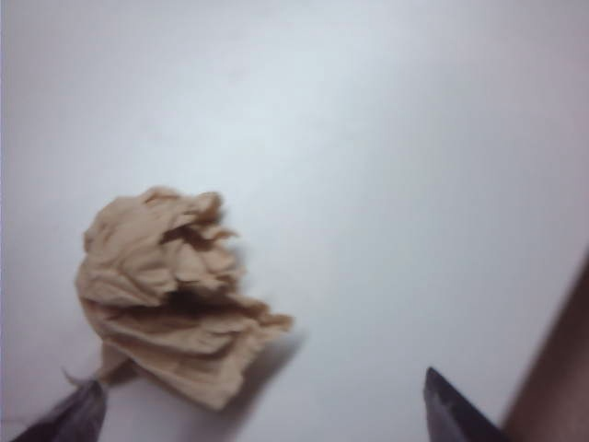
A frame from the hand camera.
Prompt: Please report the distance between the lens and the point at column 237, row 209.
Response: 182 millimeters

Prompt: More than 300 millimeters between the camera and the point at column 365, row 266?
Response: no

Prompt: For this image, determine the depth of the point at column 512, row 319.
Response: 183 millimeters

